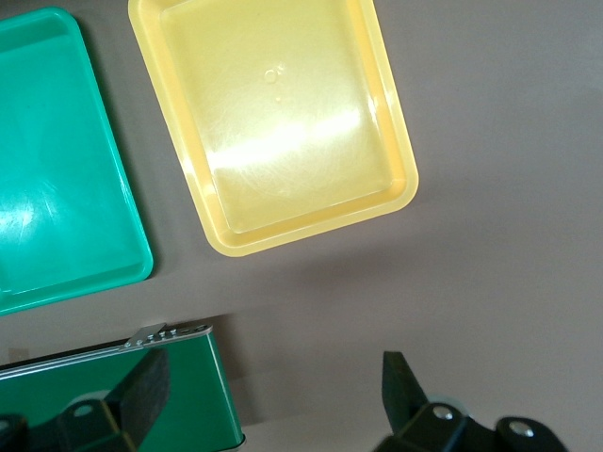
remaining fingertip advance to the shallow yellow plastic tray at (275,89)?
Options: 10.2 centimeters | 5.9 centimeters | 17.5 centimeters | 30.2 centimeters
30.2 centimeters
Does the end effector need a leftward or rightward shift to align with the shallow yellow plastic tray?
Options: left | right
left
